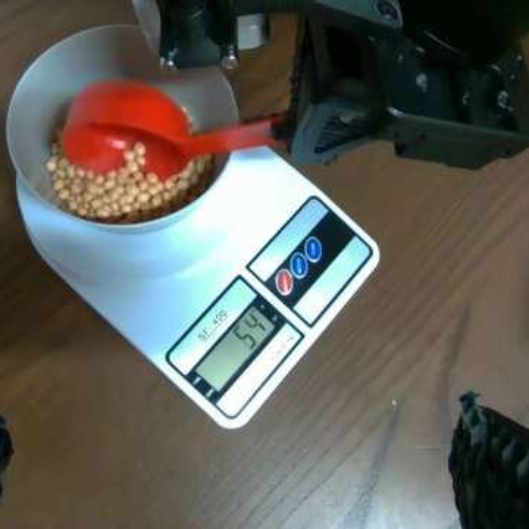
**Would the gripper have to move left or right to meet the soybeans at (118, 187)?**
left

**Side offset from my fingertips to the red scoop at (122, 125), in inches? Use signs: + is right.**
-2.1

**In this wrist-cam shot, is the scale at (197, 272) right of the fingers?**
no

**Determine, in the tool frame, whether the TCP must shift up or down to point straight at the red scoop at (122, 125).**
up

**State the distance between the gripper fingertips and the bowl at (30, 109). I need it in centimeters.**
22.8

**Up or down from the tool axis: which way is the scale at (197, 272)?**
down

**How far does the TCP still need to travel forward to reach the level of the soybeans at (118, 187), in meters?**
0.192

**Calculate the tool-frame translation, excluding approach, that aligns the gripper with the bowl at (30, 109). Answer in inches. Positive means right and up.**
(-4.3, 1.4)

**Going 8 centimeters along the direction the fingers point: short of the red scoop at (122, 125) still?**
yes

